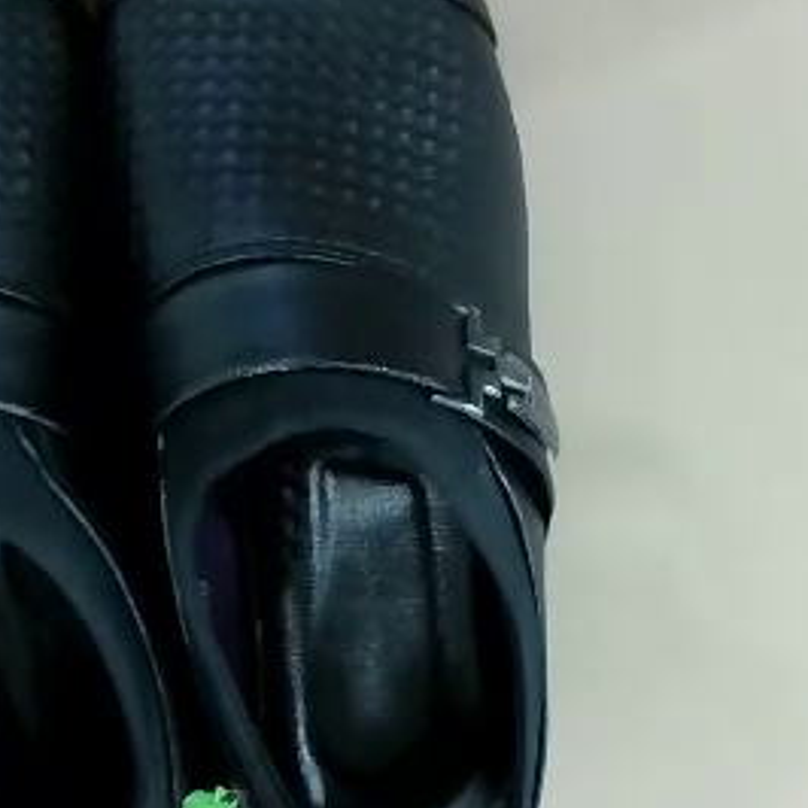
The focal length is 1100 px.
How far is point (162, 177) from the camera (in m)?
0.20
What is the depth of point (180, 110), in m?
0.20
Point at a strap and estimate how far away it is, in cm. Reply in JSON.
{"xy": [241, 320], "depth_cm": 17.8}
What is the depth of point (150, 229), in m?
0.19
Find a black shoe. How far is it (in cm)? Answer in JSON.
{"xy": [317, 135], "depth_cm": 20.0}
